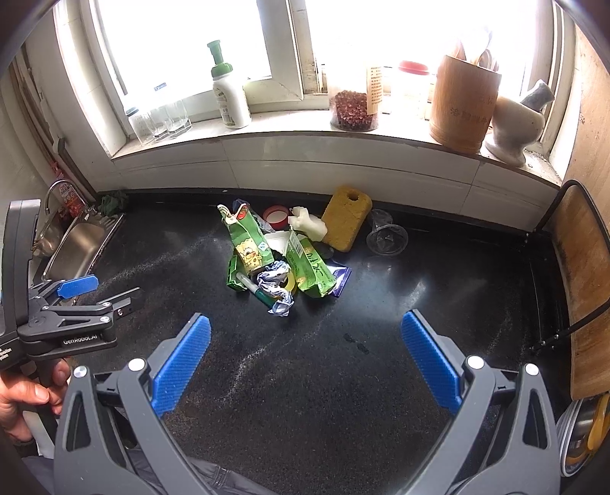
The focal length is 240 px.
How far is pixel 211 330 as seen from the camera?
0.35 meters

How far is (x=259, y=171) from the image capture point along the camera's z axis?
0.43 m

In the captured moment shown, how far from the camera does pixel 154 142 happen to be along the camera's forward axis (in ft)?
1.43

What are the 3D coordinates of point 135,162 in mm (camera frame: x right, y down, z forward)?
(-462, -236, 473)

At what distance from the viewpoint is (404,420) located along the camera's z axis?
233mm

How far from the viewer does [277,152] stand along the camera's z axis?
1.245 feet

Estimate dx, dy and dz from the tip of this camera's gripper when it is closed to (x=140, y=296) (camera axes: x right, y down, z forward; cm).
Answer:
(-14.5, 0.4, 3.3)

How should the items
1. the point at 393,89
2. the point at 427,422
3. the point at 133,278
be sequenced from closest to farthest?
1. the point at 427,422
2. the point at 393,89
3. the point at 133,278

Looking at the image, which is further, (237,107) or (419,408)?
(237,107)

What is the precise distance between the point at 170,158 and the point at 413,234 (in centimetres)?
54.6

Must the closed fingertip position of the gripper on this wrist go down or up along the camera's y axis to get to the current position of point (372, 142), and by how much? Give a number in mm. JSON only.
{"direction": "up", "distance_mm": 197}

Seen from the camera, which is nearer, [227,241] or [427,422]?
[427,422]

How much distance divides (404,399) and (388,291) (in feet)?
0.56

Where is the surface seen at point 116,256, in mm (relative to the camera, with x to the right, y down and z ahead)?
(-514, 20, 479)

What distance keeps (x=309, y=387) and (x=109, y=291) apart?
509 mm

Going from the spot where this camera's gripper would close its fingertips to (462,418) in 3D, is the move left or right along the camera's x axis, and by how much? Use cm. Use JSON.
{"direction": "right", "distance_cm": 4.3}

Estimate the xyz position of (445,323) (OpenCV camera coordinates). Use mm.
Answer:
(216, 115, 304)

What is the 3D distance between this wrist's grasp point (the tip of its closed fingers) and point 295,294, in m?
0.24

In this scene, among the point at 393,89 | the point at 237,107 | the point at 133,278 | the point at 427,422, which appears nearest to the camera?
the point at 427,422

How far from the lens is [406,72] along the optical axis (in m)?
0.24

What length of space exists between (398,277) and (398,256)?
42mm

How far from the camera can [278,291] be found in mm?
323

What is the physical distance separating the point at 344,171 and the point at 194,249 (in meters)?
0.33

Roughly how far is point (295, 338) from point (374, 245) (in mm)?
207

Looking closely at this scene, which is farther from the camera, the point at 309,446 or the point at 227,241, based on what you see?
the point at 227,241

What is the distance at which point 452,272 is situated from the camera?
0.35 m

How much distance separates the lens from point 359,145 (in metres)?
0.33
